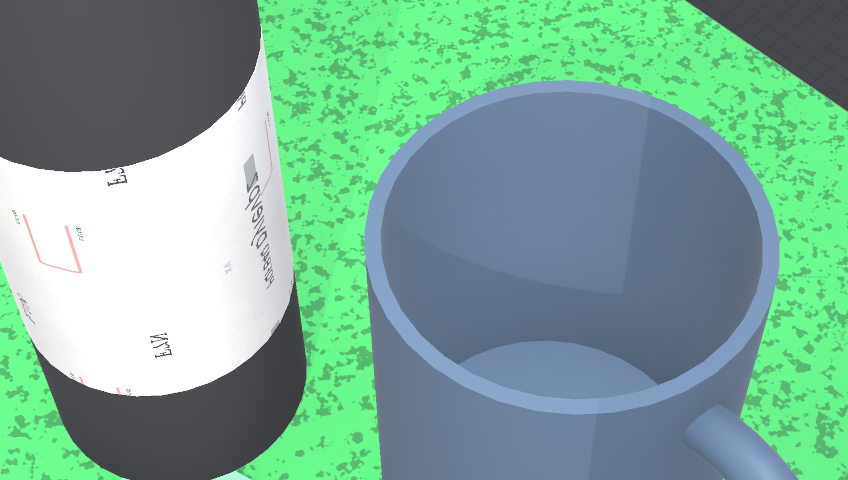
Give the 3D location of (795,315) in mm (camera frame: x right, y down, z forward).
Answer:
(91, 19, 405)

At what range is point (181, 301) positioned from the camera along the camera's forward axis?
32.2 cm

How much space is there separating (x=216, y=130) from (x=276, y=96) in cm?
15.8

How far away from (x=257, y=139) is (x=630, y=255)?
0.306 ft

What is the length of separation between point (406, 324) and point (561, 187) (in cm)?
7.0

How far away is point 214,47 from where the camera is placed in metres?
0.279

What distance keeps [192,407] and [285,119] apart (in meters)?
0.115

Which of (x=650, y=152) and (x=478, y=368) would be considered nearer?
(x=650, y=152)

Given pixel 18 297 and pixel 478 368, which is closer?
pixel 18 297

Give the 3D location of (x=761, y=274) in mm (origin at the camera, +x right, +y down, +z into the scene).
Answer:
(61, 6, 296)

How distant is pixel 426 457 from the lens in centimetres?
31.5

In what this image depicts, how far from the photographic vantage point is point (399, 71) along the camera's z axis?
45.4 cm

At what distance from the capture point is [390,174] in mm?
311

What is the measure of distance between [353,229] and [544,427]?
14.8 centimetres

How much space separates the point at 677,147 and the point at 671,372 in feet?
0.241

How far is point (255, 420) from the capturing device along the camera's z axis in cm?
37.0

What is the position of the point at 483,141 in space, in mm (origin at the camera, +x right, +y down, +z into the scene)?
(12, -20, 329)

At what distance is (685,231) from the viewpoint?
1.113ft

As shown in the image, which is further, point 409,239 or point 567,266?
point 567,266

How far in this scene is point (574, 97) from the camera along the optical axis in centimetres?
32.4

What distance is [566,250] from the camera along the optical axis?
365 mm
